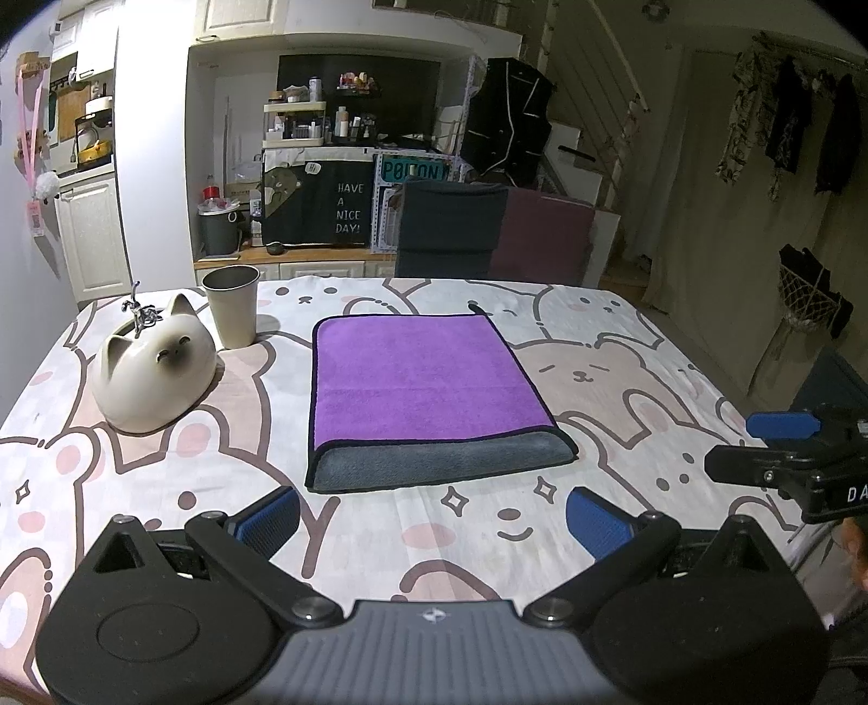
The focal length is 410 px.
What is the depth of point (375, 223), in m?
2.09
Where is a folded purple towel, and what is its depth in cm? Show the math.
Position in the image: (423, 391)
Opposite edges: (309, 407), (537, 390)
Span in pixels = √((537 − 309)² + (407 − 390)²) = 229 px
Physical span ≈ 30.3 cm
Distance from the camera = focal length × physical span ÷ span in pixels = 410 × 30.3 ÷ 229 = 54.2 cm
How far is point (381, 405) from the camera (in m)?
0.49
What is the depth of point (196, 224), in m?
1.84
